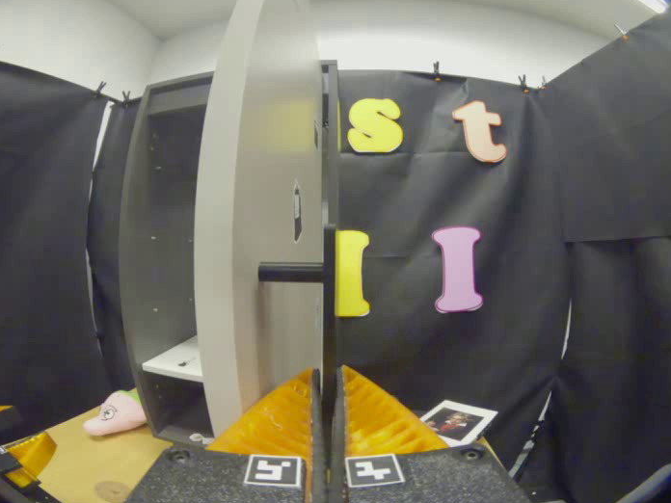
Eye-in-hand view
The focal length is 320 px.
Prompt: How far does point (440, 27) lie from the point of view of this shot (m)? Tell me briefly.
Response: I'd estimate 0.986 m.

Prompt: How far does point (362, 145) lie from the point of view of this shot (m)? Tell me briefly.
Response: I'd estimate 0.943 m.

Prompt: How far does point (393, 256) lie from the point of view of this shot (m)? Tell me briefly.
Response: I'd estimate 0.916 m.

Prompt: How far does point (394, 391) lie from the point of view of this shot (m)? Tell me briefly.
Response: I'd estimate 0.891 m.

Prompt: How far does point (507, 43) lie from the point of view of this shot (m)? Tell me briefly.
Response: I'd estimate 0.929 m.

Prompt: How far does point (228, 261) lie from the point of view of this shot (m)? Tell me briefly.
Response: I'd estimate 0.102 m.

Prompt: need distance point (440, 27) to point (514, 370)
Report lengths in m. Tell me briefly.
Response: Approximately 1.618 m.

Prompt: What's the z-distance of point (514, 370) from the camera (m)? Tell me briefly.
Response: The camera is 0.851 m from point (514, 370).

